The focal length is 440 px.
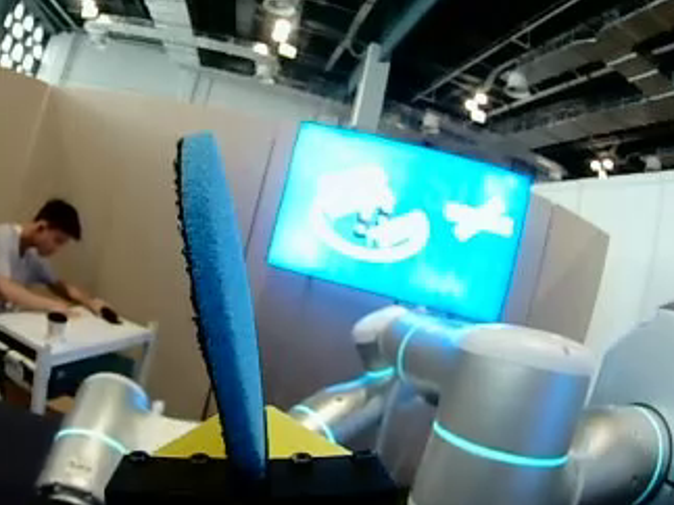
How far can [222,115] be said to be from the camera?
85.99 inches

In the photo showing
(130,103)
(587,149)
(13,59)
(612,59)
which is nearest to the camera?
(130,103)

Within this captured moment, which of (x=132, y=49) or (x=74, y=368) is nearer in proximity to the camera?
(x=74, y=368)

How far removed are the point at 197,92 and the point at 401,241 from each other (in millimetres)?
6162

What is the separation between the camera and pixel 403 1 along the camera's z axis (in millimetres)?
4467

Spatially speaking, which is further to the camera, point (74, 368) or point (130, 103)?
point (130, 103)

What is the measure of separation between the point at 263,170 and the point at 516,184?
1.23 m

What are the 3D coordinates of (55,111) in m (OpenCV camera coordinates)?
(-1.649, -0.851, 2.143)

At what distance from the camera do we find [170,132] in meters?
2.17

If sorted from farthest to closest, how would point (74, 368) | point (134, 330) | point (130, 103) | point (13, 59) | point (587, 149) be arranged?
point (587, 149) → point (13, 59) → point (130, 103) → point (134, 330) → point (74, 368)

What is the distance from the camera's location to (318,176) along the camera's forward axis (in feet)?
6.07

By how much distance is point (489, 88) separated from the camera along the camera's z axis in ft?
19.09

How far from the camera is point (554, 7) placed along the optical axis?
3780mm

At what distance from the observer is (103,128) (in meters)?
2.16

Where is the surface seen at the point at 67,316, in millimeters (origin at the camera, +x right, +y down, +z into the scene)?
(-1182, 297, 1686)

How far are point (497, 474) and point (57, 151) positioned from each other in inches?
104.74

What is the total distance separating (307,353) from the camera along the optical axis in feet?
7.12

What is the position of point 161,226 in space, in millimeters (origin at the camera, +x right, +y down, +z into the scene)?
(-918, -136, 2191)

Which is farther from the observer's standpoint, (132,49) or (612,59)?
(132,49)

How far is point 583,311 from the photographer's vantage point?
2603 millimetres

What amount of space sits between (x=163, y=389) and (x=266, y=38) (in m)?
5.62

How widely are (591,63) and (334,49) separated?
12.299 feet

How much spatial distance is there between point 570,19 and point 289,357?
4.57m
